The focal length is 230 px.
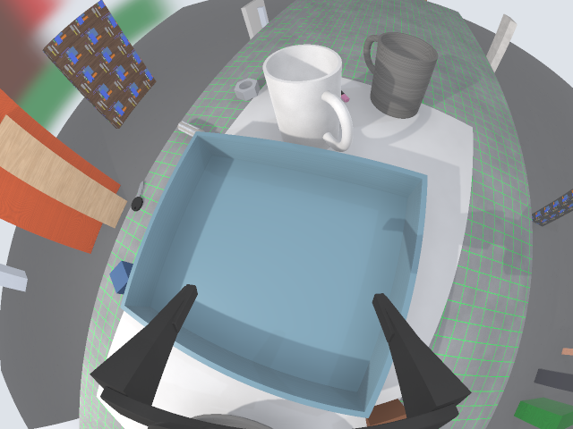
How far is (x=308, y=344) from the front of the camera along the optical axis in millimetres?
180

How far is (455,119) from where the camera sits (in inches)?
9.53

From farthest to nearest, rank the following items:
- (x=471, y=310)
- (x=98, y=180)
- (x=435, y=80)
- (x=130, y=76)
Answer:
1. (x=130, y=76)
2. (x=98, y=180)
3. (x=435, y=80)
4. (x=471, y=310)

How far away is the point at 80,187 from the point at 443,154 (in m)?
1.62

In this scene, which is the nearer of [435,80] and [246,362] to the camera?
[246,362]

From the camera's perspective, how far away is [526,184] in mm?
192

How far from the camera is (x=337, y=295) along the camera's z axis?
0.19 meters

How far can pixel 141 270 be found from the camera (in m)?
0.19

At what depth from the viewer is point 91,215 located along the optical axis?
1097mm

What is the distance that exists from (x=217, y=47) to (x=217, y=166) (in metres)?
2.58

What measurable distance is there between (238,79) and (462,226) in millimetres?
383

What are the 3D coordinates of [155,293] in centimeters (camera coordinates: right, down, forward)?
(-14.8, 8.9, 21.6)

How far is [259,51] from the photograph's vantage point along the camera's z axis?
0.36m

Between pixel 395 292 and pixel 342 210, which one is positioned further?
pixel 342 210

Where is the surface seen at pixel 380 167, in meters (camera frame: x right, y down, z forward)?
(0.083, -0.041, 0.184)

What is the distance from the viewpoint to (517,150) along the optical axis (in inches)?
8.29

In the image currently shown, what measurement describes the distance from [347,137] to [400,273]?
4.94 inches
